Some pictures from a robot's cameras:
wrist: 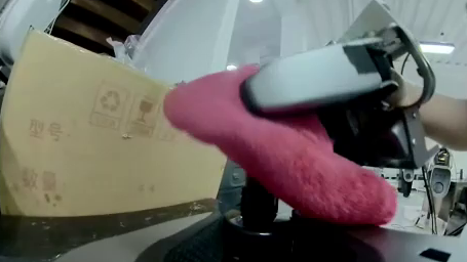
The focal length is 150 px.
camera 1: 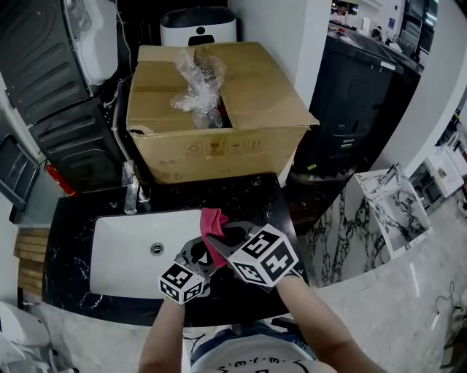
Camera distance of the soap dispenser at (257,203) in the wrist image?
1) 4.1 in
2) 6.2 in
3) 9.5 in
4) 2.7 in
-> 4)
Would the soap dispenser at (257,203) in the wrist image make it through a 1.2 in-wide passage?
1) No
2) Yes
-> 2)
